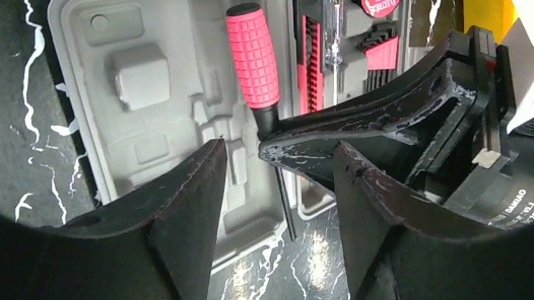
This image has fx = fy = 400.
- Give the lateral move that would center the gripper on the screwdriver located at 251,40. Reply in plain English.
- Should be 1.5 centimetres left.
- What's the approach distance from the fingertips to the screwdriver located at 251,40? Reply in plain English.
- About 7.4 centimetres.
